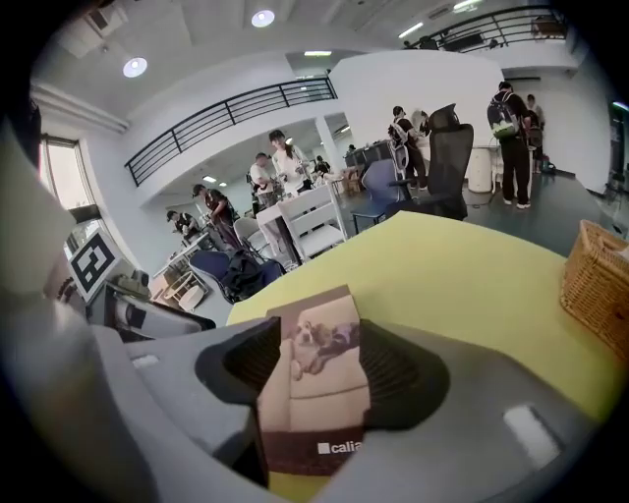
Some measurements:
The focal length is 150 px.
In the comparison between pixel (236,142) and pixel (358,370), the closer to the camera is pixel (358,370).
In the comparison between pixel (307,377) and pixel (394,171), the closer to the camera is pixel (307,377).
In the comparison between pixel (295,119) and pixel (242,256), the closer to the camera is pixel (242,256).
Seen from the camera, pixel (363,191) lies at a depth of 353.1cm.
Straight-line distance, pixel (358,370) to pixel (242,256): 111.5cm.
